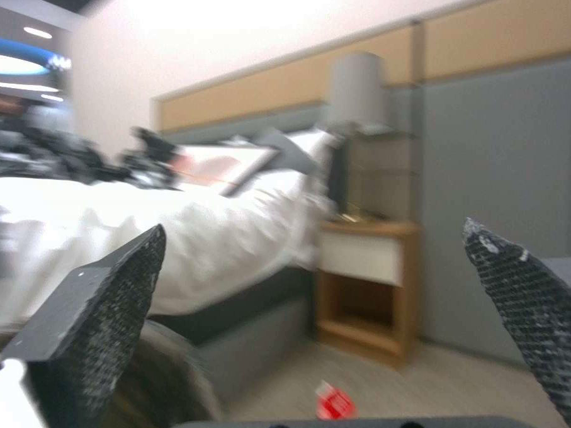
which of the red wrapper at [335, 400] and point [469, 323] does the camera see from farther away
I'd go with point [469, 323].
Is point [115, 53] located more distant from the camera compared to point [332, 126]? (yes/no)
yes
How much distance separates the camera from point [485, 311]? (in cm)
Point [485, 311] sits about 125.7 cm away.
